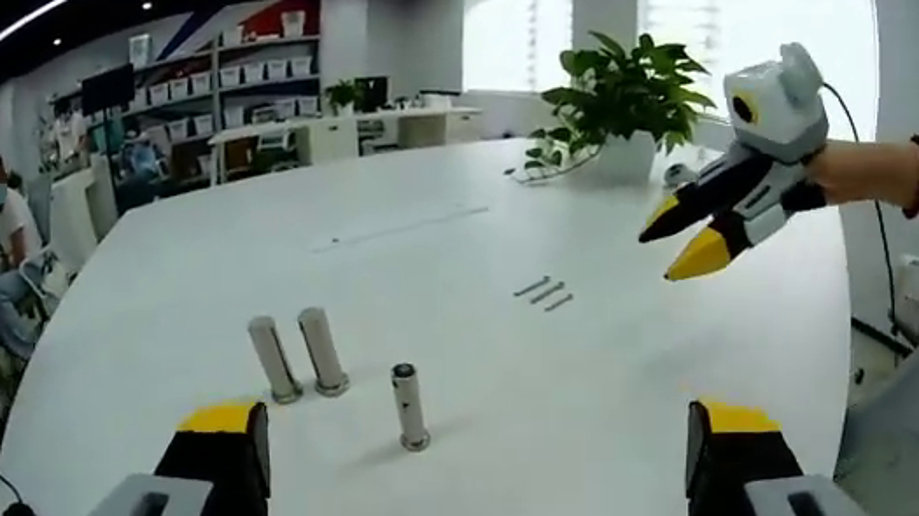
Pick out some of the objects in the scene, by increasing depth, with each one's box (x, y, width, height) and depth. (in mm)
- silver metal cylinder: [392, 364, 39, 87], 201 mm
- silver metal cylinder: [249, 317, 54, 87], 214 mm
- silver metal cylinder: [298, 308, 50, 89], 241 mm
- green potted plant: [523, 31, 191, 151], 736 mm
- white desk: [210, 107, 271, 77], 2813 mm
- green potted plant: [326, 80, 38, 35], 3129 mm
- white storage bin: [168, 119, 21, 23], 3589 mm
- white storage bin: [266, 59, 23, 21], 4148 mm
- white storage bin: [291, 56, 22, 23], 4324 mm

